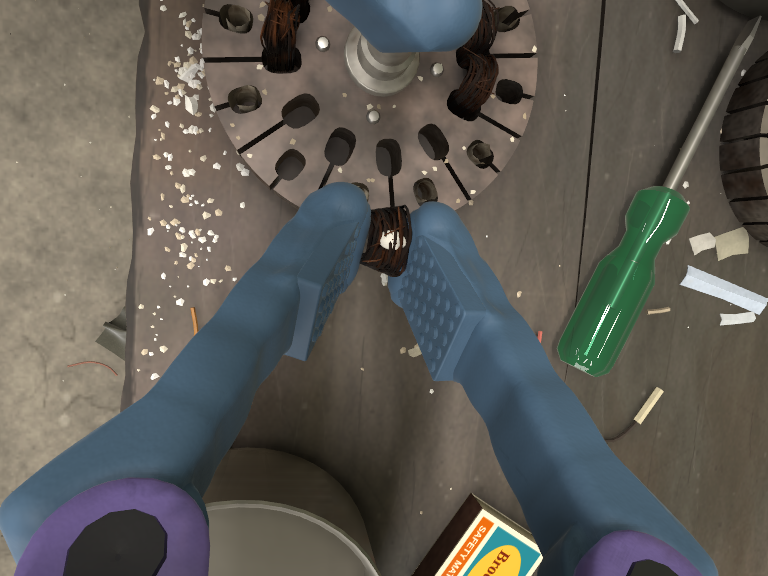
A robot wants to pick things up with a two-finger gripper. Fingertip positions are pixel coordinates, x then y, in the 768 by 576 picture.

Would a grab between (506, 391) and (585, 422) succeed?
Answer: No

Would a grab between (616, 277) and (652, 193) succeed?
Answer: No

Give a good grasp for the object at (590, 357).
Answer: [[523, 296], [660, 328]]

